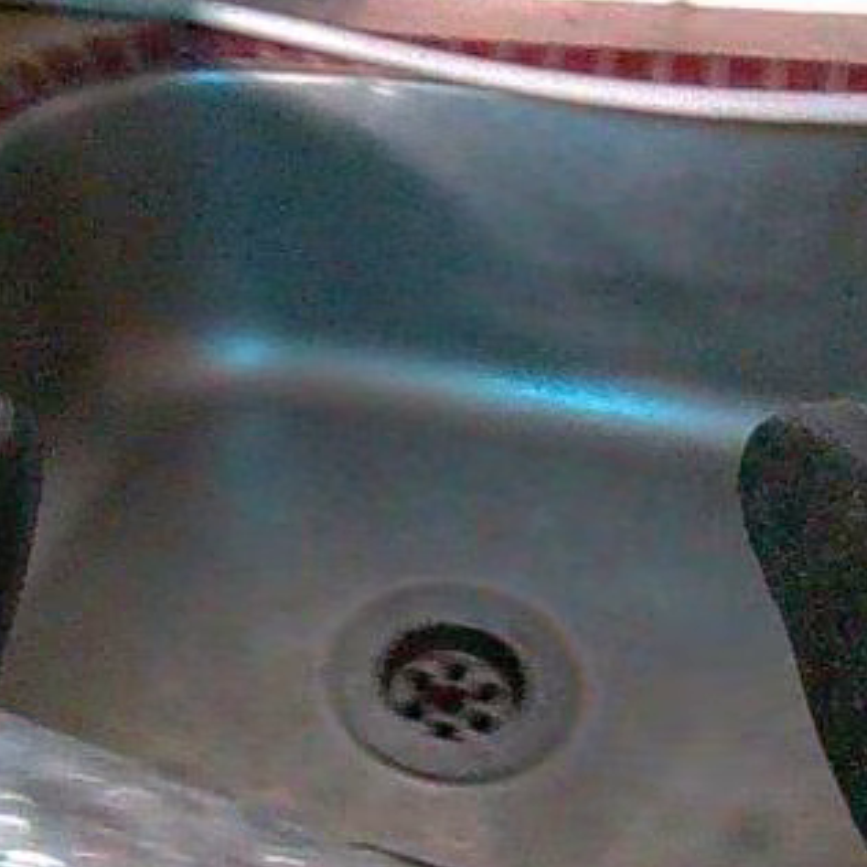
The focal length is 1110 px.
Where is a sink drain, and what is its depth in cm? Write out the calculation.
Pixel: (451, 673)
Edges: (333, 681), (577, 681)
Size in pixels = 577 - 333 = 244 px
Physical size ~ 8.0 cm
Depth = focal length * physical size / size in pixels = 1110 * 8.0 / 244 = 36.4 cm
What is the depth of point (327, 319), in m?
0.475
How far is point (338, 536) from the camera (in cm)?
42.1
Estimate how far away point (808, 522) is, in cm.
9.0
